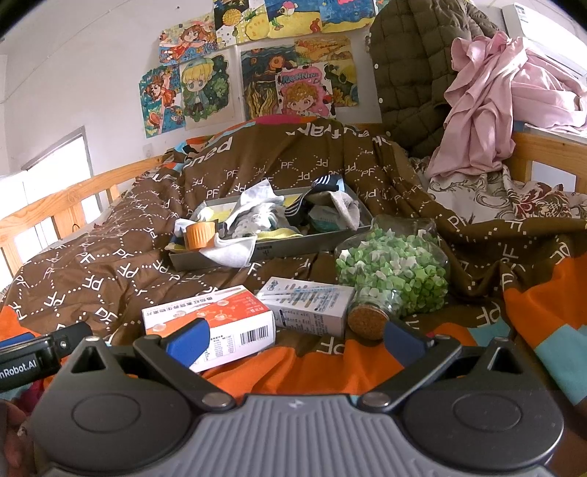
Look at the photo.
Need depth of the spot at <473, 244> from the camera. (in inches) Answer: About 12.0 inches from the camera.
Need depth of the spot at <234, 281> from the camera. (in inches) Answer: About 14.8 inches from the camera.
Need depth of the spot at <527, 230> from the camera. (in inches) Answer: About 8.8 inches from the camera.
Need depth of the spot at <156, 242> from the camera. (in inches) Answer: About 20.0 inches from the camera.
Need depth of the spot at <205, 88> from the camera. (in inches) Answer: About 42.7 inches from the camera.
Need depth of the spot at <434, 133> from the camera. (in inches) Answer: About 27.0 inches from the camera.
